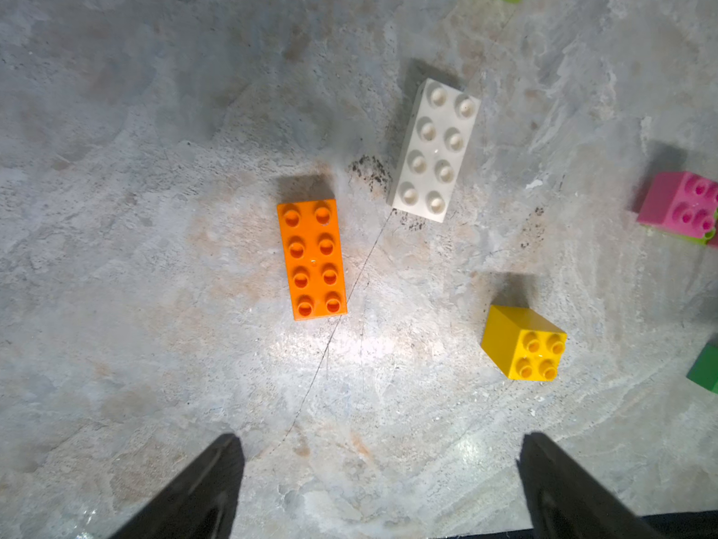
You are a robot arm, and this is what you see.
Cropping slivers off the image's upper edge, which object is lost sooner, the orange brick @ 308,220 or the yellow brick @ 522,342?
the orange brick
To touch the orange brick @ 308,220 and then the pink brick @ 685,197, should the gripper travel to the right or left?
right
If the picture loses rows of pixels from its bottom, does the pink brick @ 685,197 outlast the yellow brick @ 522,342?
yes
Pulling a string tight with the orange brick @ 308,220 as the anchor and the yellow brick @ 522,342 as the far end, which way does it stretch in the image, right or left?
right
If the pink brick @ 685,197 were slid straight toward the yellow brick @ 522,342, would it move right or left across the image?
left
